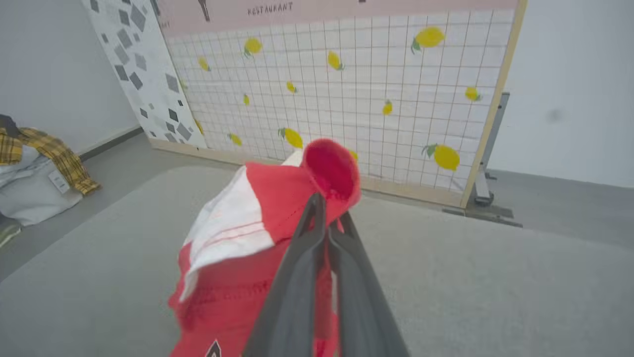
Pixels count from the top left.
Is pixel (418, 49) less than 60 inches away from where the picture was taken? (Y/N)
Y.

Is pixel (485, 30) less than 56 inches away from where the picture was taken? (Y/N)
Y.

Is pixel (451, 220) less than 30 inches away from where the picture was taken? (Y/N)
Y.

